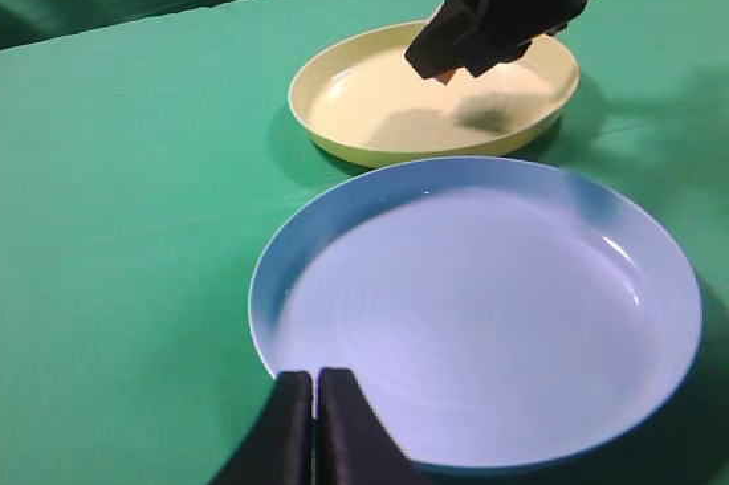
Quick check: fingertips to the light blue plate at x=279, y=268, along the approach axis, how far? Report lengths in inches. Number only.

8.1

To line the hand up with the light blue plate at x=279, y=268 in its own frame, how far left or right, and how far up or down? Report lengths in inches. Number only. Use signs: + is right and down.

(-0.7, 2.3)

